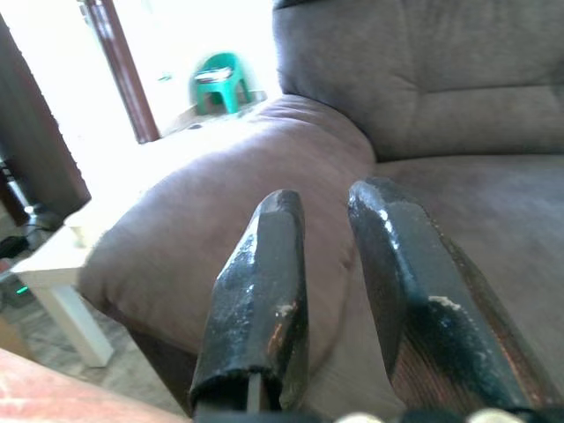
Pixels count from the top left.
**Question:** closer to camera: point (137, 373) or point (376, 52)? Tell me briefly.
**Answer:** Of point (137, 373) and point (376, 52), nearest the camera position is point (376, 52).

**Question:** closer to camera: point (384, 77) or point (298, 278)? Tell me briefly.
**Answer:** Of point (384, 77) and point (298, 278), nearest the camera position is point (298, 278).

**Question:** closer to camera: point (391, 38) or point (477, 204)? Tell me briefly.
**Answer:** Of point (391, 38) and point (477, 204), nearest the camera position is point (477, 204).

